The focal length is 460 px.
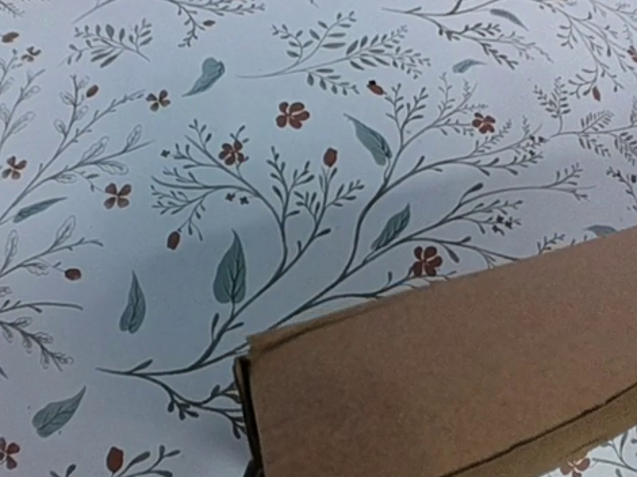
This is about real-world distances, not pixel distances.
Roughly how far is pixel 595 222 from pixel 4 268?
0.309 metres

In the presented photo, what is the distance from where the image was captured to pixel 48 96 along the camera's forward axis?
8.28 inches

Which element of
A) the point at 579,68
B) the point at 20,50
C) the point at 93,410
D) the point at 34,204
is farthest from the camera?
the point at 579,68

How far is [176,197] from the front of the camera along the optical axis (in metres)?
0.203

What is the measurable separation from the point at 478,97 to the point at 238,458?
22.0 cm

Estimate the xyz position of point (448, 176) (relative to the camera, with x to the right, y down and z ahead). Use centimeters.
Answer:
(6.5, -3.1, 22.4)

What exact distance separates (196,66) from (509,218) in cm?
17.9

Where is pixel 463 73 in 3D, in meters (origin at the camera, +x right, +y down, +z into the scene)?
(0.084, -0.094, 0.246)

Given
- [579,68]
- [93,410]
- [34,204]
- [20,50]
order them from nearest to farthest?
[93,410] < [34,204] < [20,50] < [579,68]

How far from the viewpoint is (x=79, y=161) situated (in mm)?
202

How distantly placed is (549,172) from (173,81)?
0.208 metres

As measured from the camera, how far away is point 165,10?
0.235 meters

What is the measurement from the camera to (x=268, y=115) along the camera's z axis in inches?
8.71

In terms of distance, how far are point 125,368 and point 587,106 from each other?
0.987 ft

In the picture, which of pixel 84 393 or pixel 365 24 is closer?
pixel 84 393

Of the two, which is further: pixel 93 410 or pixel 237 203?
pixel 237 203

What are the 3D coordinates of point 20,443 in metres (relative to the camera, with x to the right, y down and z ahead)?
(-0.131, 0.093, 0.161)

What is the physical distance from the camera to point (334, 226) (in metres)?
0.209

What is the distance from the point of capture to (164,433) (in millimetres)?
173

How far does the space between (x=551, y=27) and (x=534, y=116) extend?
0.286 feet

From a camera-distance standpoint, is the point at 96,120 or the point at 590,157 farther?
the point at 590,157

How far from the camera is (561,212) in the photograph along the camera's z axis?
0.228 metres

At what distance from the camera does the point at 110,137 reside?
208mm
